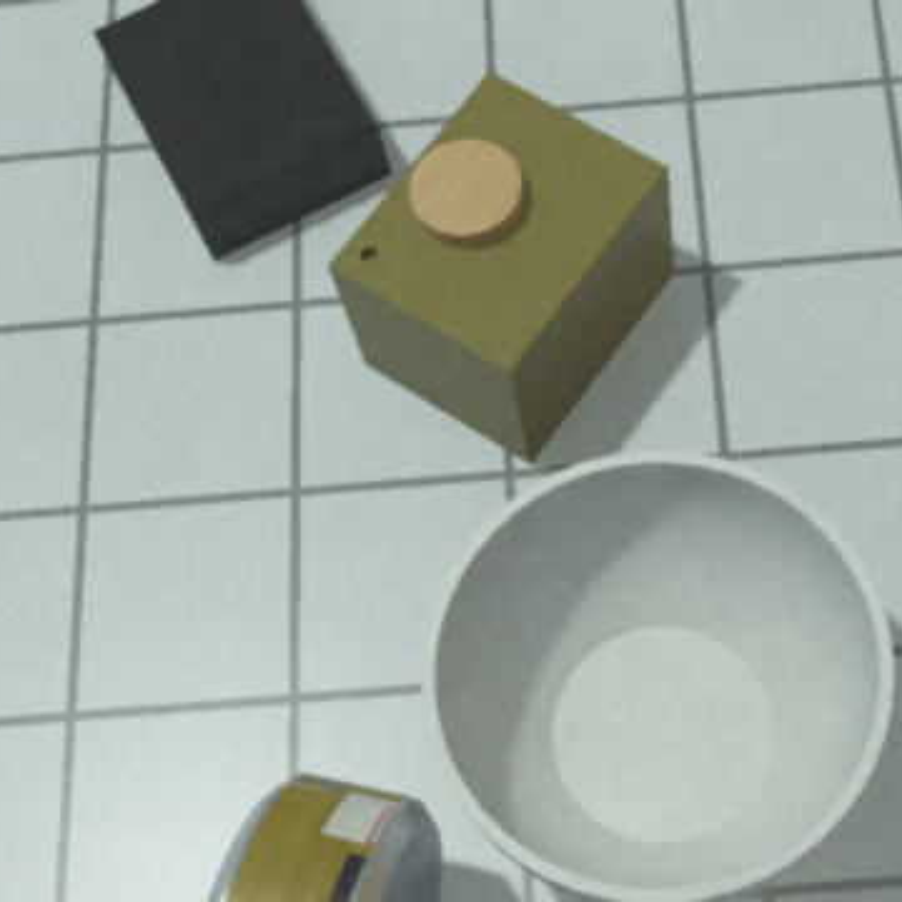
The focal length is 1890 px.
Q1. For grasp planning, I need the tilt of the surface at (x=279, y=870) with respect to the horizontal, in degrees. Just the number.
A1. 20

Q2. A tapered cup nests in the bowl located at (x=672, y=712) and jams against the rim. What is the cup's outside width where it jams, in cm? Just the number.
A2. 10.2

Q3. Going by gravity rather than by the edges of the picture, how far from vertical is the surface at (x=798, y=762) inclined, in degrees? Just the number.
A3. 40

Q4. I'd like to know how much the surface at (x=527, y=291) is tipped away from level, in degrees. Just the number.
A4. 0

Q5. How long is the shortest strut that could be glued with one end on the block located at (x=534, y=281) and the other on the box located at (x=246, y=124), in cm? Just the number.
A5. 3.1

